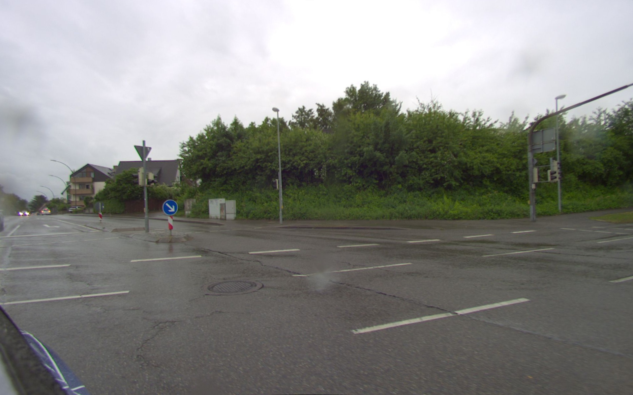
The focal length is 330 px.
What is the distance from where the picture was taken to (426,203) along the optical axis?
75.6 feet

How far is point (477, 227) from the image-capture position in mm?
17015

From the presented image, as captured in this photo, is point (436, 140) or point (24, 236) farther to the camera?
point (436, 140)

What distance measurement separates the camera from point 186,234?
614 inches

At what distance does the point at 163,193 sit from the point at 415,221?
34.6 metres

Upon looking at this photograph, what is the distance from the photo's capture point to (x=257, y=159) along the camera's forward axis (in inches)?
1073

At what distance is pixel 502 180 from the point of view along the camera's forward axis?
86.2ft

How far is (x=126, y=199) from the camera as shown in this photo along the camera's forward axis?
40.1 m

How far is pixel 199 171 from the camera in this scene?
34526mm

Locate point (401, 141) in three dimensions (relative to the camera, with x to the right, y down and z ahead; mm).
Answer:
(6599, -3978, 24293)

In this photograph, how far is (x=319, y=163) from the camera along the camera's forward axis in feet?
85.0

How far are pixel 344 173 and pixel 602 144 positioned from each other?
953 inches

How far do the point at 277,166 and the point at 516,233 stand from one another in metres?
17.5

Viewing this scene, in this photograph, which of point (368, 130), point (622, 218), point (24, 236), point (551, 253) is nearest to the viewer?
point (551, 253)

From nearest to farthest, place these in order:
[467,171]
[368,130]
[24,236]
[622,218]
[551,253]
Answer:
1. [551,253]
2. [24,236]
3. [622,218]
4. [467,171]
5. [368,130]

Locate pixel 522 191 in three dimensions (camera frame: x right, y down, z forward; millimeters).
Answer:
(16387, -400, 25572)

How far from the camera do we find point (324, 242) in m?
12.3

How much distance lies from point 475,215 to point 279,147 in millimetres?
15197

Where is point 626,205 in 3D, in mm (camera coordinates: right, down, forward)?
(24952, 670, 26035)

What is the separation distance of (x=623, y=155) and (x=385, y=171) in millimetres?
20951

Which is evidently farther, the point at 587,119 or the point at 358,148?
the point at 587,119

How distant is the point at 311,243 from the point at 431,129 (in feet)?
60.3

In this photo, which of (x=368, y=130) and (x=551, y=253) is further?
(x=368, y=130)
